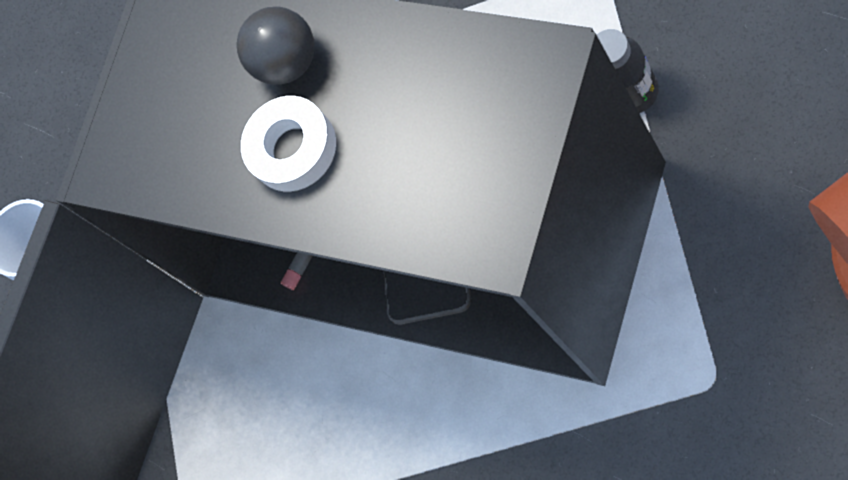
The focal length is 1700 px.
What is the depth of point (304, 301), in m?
1.48
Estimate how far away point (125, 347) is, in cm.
141.8
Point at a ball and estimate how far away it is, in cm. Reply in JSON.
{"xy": [275, 45], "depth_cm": 121.1}
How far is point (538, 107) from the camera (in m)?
1.19
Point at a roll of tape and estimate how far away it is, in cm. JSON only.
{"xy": [272, 128], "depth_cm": 123.4}
